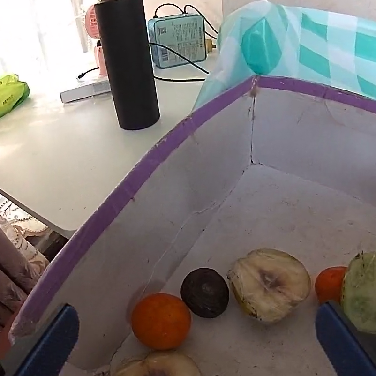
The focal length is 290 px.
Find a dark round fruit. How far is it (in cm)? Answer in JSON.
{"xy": [204, 292], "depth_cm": 22.3}
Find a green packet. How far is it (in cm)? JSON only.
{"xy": [5, 97], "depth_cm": 54.3}
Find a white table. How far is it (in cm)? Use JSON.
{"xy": [50, 160], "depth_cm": 38.1}
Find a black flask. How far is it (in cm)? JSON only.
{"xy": [129, 57], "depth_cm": 32.9}
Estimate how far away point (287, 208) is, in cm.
30.0
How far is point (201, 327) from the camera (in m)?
0.229
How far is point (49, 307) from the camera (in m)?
0.137
